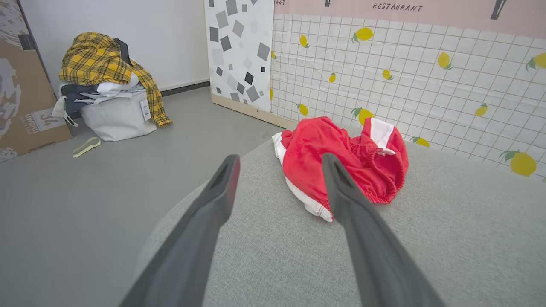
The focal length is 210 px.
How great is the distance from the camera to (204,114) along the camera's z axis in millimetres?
1485

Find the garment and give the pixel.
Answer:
(344,159)

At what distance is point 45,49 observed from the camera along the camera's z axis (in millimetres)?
1083

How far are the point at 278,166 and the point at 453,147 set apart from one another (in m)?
0.859

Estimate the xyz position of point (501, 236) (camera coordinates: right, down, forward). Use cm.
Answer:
(29.2, 11.7, 24.5)

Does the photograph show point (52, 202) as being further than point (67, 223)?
Yes

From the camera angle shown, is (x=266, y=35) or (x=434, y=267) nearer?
(x=434, y=267)

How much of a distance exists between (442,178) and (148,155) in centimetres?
116.6

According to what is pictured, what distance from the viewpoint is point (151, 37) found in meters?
1.466

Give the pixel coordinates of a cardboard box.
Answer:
(21, 98)

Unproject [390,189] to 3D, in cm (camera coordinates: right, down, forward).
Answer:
(16.5, 6.3, 28.7)

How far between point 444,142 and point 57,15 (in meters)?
2.046

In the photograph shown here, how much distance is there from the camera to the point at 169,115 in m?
1.448

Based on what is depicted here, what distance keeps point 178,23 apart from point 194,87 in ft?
1.689

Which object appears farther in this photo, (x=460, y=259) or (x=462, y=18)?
(x=462, y=18)

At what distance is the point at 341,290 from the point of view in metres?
0.204

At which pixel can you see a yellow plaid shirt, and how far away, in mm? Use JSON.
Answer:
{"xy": [102, 63], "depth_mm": 961}

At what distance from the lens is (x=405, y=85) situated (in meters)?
0.845

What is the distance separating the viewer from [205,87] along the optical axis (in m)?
1.992

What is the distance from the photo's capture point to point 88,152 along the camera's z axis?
1067mm
